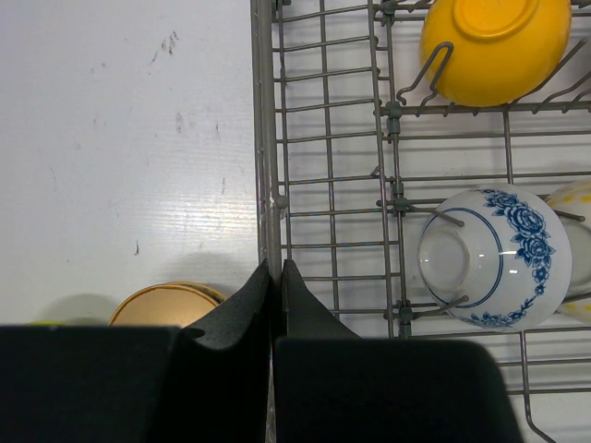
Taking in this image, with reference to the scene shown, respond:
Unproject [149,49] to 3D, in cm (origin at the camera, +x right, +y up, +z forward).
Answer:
(-15.0, 18.0, 36.9)

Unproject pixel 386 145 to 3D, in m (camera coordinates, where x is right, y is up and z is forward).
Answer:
(0.091, 0.077, 0.355)

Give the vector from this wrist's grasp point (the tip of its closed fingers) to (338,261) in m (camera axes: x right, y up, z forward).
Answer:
(0.049, -0.019, 0.204)

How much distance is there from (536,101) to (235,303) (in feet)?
1.244

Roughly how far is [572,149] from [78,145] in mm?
490

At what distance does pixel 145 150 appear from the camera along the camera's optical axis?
36.4 centimetres

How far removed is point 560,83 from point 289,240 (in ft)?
0.991

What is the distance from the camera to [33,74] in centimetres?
36.7

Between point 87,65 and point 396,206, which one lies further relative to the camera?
point 87,65

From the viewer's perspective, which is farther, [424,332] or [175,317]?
[424,332]

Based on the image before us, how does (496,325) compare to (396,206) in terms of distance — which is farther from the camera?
(396,206)

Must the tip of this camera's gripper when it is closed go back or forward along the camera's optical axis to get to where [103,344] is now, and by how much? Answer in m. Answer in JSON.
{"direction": "back", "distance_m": 0.117}

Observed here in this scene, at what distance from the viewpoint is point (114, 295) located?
35.3 cm

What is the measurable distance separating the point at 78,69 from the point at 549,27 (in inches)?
16.38

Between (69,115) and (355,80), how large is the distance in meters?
0.293

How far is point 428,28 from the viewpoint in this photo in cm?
29.1

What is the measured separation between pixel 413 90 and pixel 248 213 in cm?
20.0

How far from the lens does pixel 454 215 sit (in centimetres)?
26.4

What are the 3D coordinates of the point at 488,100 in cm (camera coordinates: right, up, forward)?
(15.3, 9.7, 28.1)

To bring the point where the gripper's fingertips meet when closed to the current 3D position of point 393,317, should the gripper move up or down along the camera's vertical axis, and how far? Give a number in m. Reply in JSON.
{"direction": "down", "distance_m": 0.070}

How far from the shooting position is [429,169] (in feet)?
1.157

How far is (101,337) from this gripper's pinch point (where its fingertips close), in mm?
117

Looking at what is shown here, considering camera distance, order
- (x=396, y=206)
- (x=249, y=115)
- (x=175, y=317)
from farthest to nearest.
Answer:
1. (x=249, y=115)
2. (x=396, y=206)
3. (x=175, y=317)

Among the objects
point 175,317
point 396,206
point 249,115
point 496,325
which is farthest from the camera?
point 249,115

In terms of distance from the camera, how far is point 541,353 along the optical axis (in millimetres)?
349

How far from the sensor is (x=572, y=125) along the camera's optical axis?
13.58 inches

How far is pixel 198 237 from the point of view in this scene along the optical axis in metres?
0.358
